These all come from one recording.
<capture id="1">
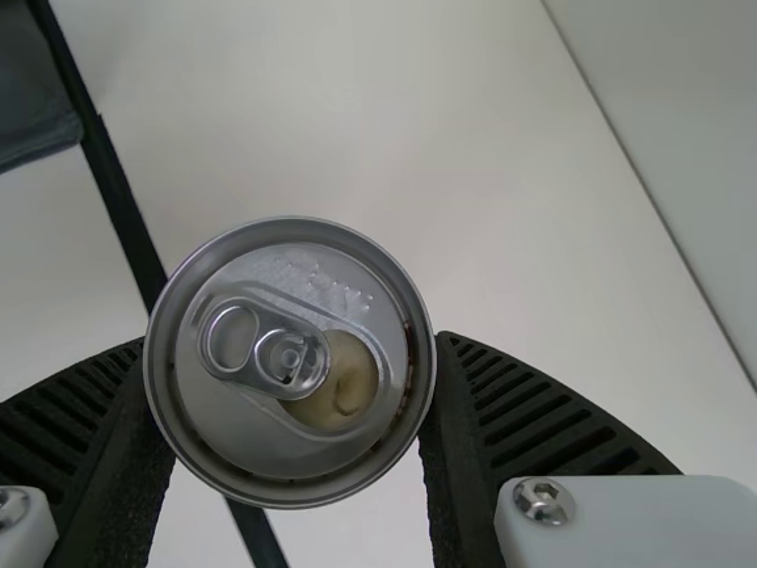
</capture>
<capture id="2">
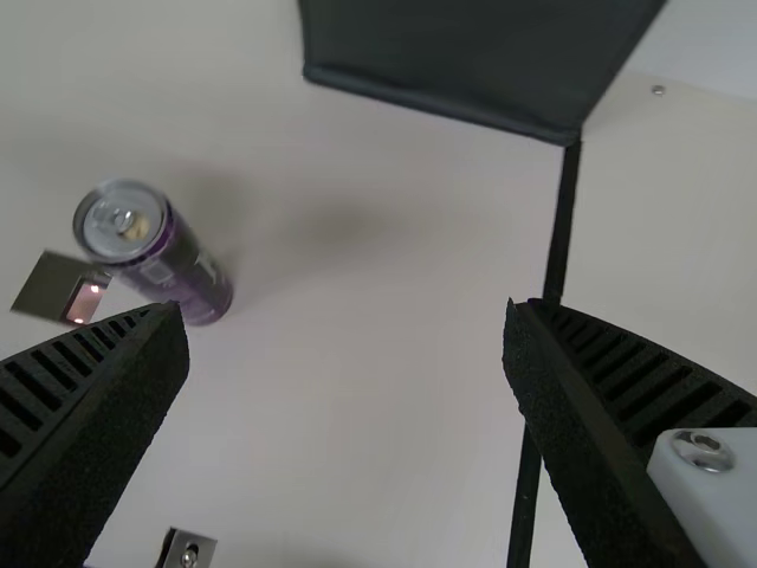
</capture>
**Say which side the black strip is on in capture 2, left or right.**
right

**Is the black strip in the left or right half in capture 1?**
left

